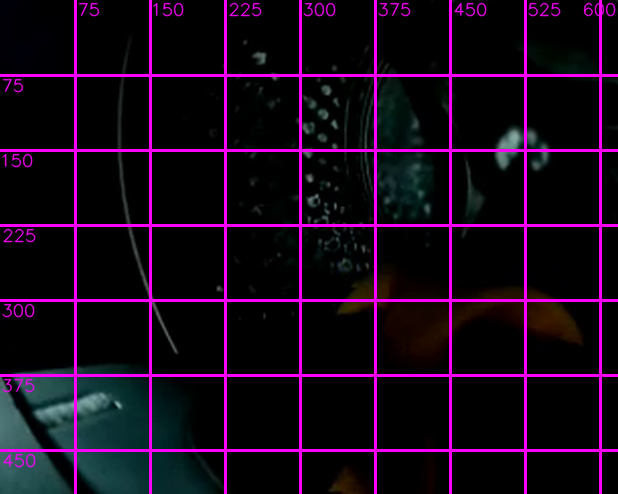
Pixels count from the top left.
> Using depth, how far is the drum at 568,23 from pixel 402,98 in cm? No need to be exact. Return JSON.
{"result_cm": 25}
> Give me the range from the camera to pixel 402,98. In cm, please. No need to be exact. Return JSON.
{"result_cm": 39}
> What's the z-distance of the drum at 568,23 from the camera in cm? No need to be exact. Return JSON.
{"result_cm": 20}
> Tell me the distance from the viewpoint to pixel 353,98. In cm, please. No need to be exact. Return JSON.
{"result_cm": 41}
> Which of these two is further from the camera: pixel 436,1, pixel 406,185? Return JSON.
{"result": "pixel 406,185"}
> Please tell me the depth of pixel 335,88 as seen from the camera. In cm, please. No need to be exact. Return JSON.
{"result_cm": 39}
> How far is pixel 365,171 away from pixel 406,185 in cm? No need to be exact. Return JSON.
{"result_cm": 7}
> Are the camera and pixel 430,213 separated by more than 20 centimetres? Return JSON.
{"result": true}
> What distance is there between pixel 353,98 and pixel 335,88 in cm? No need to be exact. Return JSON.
{"result_cm": 4}
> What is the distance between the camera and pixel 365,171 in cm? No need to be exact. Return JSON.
{"result_cm": 47}
